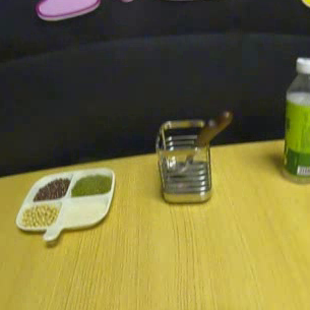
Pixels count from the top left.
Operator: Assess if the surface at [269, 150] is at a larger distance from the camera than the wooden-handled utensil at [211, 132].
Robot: yes
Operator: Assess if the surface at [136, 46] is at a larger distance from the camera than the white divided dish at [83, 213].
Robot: yes
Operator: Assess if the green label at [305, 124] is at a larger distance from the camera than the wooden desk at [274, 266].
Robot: yes
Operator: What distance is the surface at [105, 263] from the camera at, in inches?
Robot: about 15.4 inches
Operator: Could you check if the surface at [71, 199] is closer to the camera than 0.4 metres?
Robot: no
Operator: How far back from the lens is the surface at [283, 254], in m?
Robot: about 0.357 metres
